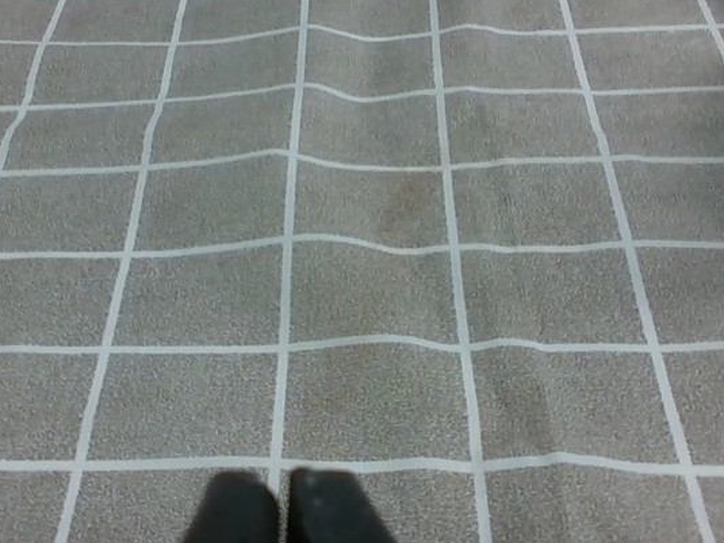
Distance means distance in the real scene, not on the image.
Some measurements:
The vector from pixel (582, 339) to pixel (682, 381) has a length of 2.7 centimetres.
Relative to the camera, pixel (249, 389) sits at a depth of 30.6 centimetres.
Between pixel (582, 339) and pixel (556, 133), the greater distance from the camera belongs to pixel (556, 133).
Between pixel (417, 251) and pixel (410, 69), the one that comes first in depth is pixel (417, 251).
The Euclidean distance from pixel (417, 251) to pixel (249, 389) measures 7.0 centimetres.
